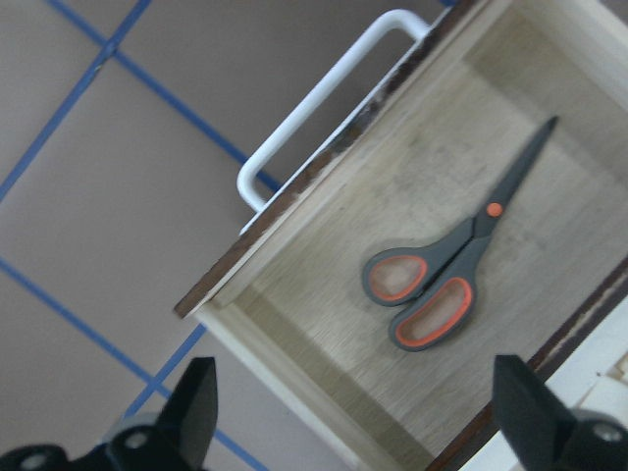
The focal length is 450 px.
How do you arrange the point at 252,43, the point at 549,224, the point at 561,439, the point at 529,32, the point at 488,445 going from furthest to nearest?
the point at 252,43 → the point at 549,224 → the point at 529,32 → the point at 488,445 → the point at 561,439

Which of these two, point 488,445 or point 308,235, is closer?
point 488,445

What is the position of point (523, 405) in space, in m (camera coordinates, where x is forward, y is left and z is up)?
(0.125, -0.057, -0.047)

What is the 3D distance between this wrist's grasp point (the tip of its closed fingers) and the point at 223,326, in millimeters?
168

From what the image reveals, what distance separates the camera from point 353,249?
0.33 meters

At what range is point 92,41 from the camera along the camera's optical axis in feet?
1.42

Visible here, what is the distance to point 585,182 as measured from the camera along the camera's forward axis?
1.051ft

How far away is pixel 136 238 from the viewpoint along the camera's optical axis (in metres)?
0.45

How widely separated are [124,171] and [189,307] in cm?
20.9

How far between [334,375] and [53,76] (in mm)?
382

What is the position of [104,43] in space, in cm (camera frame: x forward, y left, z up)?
(43.3, 20.4, 18.2)

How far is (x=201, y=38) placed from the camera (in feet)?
1.43

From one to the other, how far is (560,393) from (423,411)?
0.11 metres

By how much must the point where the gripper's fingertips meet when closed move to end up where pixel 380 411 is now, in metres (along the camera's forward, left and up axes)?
(0.181, -0.035, -0.075)

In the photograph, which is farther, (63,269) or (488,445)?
(63,269)

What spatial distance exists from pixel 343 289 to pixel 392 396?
0.09 m

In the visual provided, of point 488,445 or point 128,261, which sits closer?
point 488,445

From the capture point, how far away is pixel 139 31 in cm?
43.3

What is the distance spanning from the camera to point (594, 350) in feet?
0.85

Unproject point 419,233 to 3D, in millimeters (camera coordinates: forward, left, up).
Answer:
(330, -73, 1)

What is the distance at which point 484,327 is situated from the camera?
0.33 m

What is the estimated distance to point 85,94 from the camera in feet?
1.43

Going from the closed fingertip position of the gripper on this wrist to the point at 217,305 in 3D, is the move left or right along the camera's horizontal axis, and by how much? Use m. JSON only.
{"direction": "left", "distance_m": 0.082}

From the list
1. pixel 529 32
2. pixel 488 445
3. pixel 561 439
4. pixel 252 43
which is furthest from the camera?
pixel 252 43

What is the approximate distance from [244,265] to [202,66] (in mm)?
230

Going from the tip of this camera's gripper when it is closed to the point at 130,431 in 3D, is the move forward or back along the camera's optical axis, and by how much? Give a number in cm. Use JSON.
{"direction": "back", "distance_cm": 5.7}

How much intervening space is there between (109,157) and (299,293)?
0.25m
